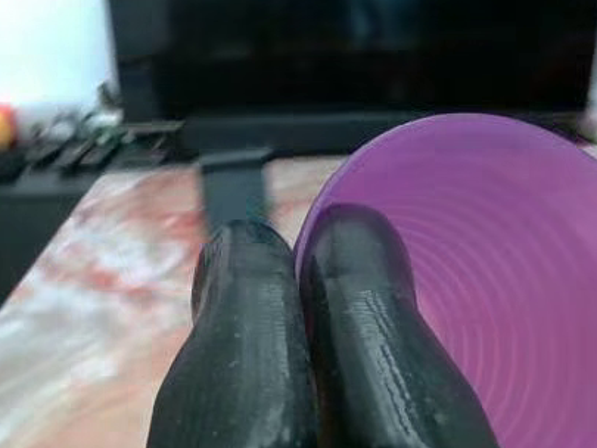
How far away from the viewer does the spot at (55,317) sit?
Roughly 0.449 metres.
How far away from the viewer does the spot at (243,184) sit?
Roughly 0.562 metres.
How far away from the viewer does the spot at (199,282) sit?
Roughly 0.097 metres.
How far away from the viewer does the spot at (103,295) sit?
Roughly 0.477 metres.
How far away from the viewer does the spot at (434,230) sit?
Roughly 0.138 metres.
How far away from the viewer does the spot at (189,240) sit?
Roughly 0.570 metres.
